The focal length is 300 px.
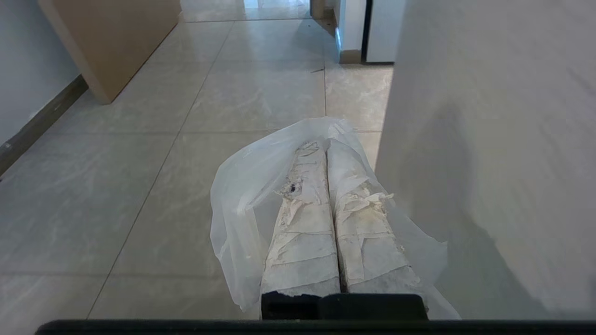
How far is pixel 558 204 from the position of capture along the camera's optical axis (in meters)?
0.119

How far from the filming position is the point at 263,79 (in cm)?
153.2

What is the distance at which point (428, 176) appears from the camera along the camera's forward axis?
253 mm

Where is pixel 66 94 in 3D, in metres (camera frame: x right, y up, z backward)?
(-1.103, 0.359, -1.421)

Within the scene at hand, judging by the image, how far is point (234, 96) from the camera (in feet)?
4.716

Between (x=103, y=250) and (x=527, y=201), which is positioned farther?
(x=103, y=250)

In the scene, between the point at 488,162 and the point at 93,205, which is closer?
the point at 488,162

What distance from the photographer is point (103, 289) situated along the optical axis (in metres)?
0.804

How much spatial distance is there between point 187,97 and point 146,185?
0.563 metres

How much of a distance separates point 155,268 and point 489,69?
2.986 ft

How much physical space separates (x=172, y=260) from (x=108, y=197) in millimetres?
376

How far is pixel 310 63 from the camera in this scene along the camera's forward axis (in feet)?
5.348

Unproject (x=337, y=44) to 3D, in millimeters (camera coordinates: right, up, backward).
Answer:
(230, 724, -1741)

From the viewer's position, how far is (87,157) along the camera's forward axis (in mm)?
1179

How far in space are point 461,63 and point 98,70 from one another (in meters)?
1.581

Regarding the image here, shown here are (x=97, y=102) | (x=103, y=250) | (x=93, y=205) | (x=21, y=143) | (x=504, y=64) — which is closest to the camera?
(x=504, y=64)

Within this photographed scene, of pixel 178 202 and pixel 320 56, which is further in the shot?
pixel 320 56

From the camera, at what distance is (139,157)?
3.812 ft

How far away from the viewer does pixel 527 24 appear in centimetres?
13.0

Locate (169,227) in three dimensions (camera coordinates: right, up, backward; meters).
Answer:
(-0.400, -0.182, -0.935)

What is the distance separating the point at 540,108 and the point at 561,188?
0.111 ft

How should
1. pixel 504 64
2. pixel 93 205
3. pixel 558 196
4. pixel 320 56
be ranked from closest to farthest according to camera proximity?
pixel 558 196, pixel 504 64, pixel 93 205, pixel 320 56

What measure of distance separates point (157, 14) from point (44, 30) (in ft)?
2.267
